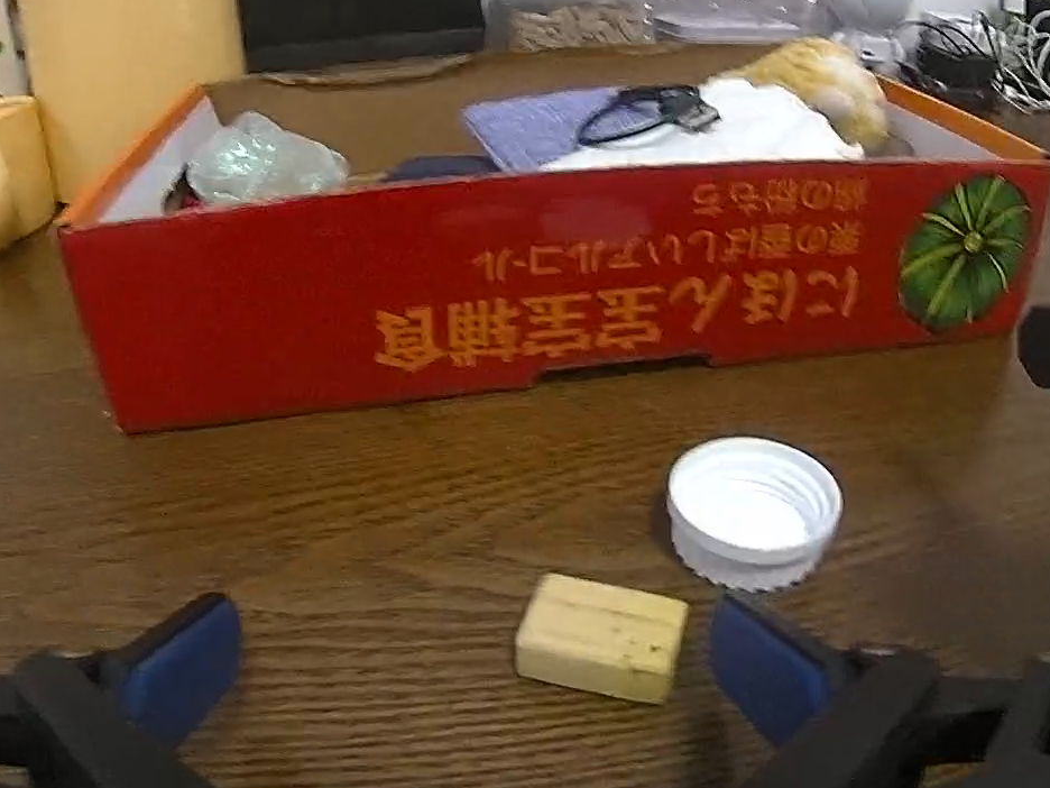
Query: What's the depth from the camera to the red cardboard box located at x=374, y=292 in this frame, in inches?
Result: About 9.1 in.
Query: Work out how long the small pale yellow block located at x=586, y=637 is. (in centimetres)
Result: About 3.1 cm.
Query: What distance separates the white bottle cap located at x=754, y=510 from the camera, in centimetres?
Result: About 18.1 cm.
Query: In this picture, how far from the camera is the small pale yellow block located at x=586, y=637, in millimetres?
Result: About 158 mm.
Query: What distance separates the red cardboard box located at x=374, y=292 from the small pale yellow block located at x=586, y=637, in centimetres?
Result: About 11.6 cm.
